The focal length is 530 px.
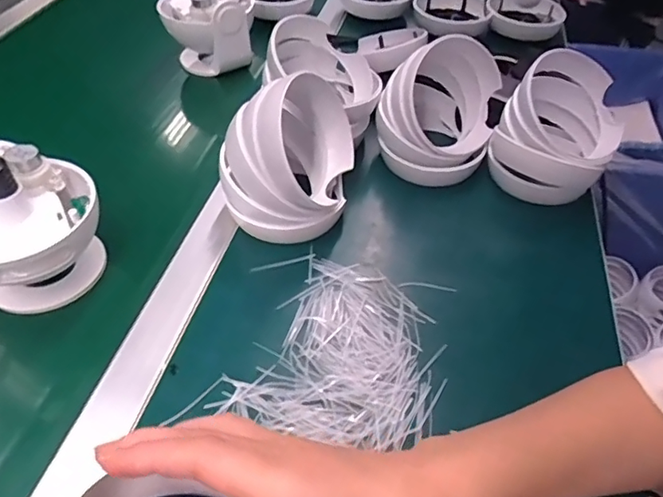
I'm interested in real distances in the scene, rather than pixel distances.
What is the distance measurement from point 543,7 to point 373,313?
0.657 metres

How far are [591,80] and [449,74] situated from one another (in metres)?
0.149

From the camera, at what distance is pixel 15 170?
0.430 meters

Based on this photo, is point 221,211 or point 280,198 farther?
point 221,211

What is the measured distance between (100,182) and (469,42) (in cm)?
117.3

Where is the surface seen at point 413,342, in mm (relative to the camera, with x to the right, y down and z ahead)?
(65, 75, 418)

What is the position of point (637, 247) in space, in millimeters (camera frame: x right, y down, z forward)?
(571, -2, 953)

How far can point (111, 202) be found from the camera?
144.5 centimetres

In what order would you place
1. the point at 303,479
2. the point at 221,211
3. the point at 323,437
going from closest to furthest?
the point at 303,479 → the point at 323,437 → the point at 221,211

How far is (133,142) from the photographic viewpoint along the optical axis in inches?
56.28

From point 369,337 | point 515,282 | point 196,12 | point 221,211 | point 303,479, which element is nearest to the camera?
point 303,479

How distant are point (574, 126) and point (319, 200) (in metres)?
0.304

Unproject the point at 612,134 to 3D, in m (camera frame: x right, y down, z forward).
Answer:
(0.292, -0.119, 0.532)

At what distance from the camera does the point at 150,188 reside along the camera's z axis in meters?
1.470

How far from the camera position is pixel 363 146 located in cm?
61.0

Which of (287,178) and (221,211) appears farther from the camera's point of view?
(221,211)

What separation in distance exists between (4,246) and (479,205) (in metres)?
0.415

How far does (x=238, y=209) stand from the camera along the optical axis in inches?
18.78

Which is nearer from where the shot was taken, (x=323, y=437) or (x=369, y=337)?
(x=323, y=437)

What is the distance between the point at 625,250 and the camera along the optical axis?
0.962 meters

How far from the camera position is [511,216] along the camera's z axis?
0.536 meters

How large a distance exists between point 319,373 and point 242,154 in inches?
7.31

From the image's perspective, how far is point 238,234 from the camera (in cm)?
50.2
